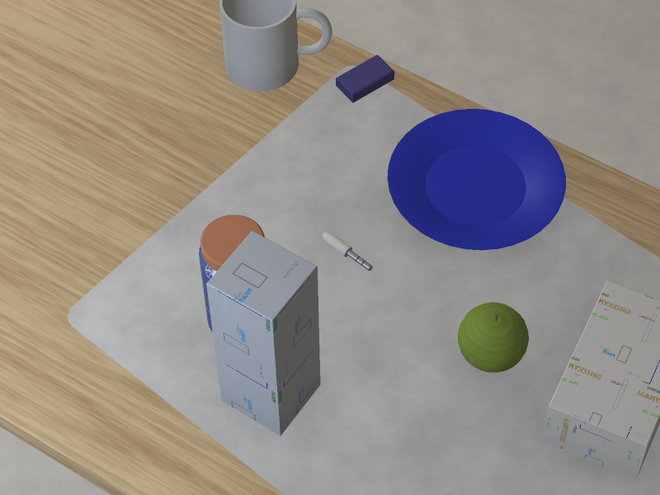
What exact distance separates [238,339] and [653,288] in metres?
0.441

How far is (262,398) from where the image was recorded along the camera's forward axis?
4.707 feet

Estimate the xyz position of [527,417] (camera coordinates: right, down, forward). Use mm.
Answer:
(183, 158, 1482)

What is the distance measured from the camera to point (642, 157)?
2595 mm

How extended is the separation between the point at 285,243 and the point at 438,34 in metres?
1.234

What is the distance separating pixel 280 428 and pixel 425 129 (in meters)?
0.379

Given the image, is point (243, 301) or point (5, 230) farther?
point (5, 230)

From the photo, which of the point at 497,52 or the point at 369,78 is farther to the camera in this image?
the point at 497,52

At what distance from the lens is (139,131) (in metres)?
1.684

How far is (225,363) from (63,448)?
0.177 m

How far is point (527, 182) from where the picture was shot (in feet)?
5.359

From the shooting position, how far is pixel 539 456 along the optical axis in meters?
1.459

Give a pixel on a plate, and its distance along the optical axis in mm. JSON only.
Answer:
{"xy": [476, 179], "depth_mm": 1637}

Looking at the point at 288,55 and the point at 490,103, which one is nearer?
the point at 288,55

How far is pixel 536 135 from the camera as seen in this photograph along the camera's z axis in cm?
165.4

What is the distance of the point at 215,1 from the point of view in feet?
5.876

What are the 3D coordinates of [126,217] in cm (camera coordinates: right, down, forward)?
(-20.6, -3.1, 161.9)

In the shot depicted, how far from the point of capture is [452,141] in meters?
1.662

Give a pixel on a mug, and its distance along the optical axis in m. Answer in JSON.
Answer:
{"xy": [267, 45], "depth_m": 1.657}
